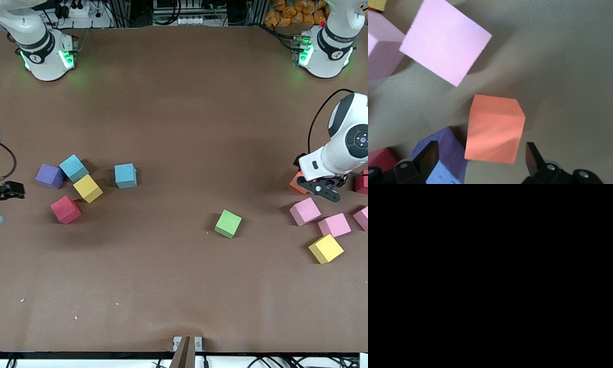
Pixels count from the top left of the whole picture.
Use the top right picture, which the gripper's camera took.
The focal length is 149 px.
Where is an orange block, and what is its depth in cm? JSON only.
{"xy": [494, 130], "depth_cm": 16.0}
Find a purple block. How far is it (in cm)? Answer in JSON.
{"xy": [444, 157], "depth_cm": 18.4}
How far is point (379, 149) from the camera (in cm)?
23.6
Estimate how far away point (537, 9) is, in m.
0.178
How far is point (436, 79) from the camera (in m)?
0.203
